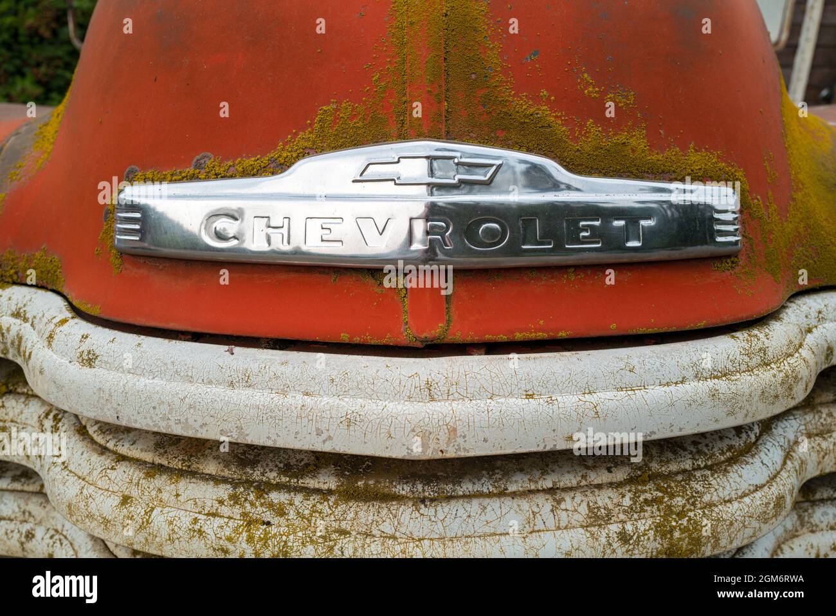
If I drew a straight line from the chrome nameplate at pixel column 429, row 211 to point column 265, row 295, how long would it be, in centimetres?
15.3 centimeters
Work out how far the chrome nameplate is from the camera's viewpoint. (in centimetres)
75.0 centimeters
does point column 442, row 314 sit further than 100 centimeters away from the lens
nope
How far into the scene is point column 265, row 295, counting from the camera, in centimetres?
79.8 centimeters
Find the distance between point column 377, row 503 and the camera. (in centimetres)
79.2 centimeters
